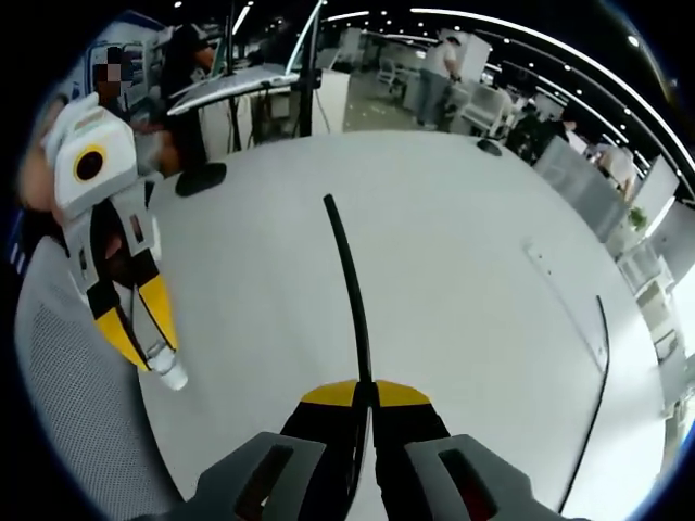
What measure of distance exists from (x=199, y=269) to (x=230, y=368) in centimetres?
12.5

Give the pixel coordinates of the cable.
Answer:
(350, 282)

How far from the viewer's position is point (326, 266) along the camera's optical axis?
25.2 cm

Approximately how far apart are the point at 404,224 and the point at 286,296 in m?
0.188

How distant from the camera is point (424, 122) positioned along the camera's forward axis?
9.421 ft

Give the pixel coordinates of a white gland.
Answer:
(169, 375)

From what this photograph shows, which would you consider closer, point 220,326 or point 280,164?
point 220,326

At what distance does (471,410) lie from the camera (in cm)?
17.7

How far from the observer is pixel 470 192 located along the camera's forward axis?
408mm

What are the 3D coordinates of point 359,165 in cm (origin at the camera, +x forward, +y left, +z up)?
(39.3, -0.3, 19.3)

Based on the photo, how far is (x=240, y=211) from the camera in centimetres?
28.5

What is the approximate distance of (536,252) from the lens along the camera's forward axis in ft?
1.118

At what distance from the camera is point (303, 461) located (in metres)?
0.044

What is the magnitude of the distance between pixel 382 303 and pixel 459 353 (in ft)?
0.326

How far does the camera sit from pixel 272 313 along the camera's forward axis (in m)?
0.211

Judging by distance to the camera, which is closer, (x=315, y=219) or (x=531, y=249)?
(x=315, y=219)

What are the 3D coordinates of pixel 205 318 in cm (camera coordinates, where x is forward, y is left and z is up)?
(19.3, 15.5, -4.9)

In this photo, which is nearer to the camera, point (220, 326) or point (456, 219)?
point (220, 326)

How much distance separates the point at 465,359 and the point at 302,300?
0.180 m
